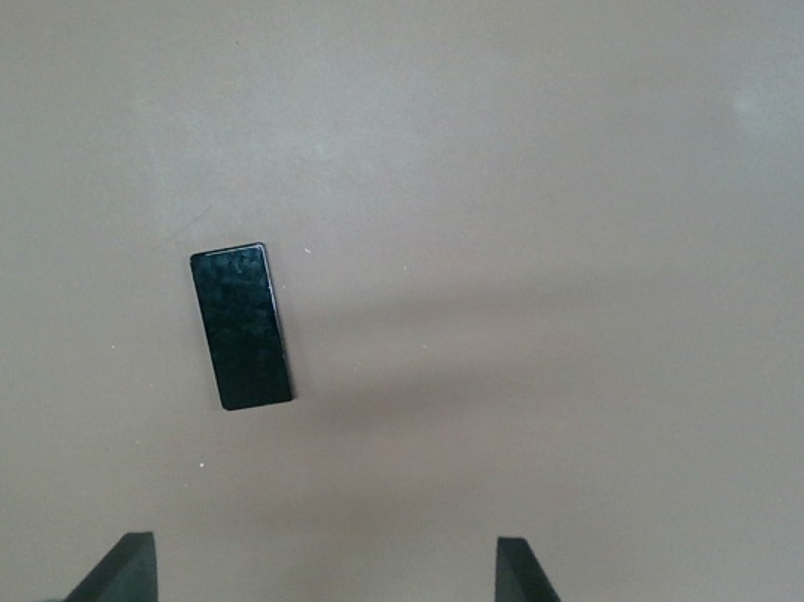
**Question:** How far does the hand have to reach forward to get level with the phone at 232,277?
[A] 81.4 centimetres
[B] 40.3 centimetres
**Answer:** [B]

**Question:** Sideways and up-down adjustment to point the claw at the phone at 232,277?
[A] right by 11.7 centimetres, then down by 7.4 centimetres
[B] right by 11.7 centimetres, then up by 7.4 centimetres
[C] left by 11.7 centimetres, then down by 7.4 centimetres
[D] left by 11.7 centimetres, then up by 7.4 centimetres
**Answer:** [D]

